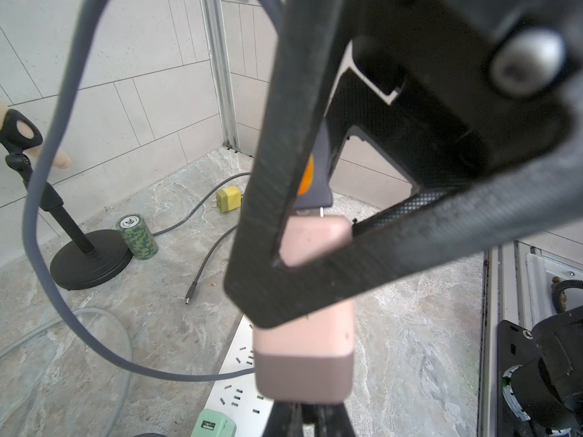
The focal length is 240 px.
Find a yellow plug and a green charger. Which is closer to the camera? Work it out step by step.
Yellow plug: at (228, 196), depth ~ 48.9 cm
Green charger: at (218, 422), depth ~ 24.1 cm
Comparison: 24.1 < 48.9
Closer to the camera: green charger
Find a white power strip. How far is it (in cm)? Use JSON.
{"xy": [235, 398], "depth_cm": 27.3}
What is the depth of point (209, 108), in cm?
64.4
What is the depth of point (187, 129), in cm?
61.0
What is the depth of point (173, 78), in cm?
54.0
